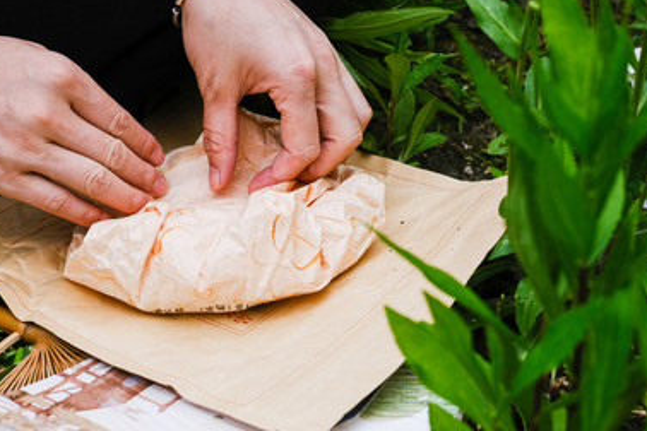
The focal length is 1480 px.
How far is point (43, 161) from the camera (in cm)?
82.5
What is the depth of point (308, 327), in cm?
82.6
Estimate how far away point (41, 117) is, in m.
0.81
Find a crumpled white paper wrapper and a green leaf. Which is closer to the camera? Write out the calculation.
Crumpled white paper wrapper: pixel (230, 233), depth ≈ 83.7 cm
Green leaf: pixel (382, 23), depth ≈ 101.8 cm
Comparison: 83.7 < 101.8
Closer to the camera: crumpled white paper wrapper
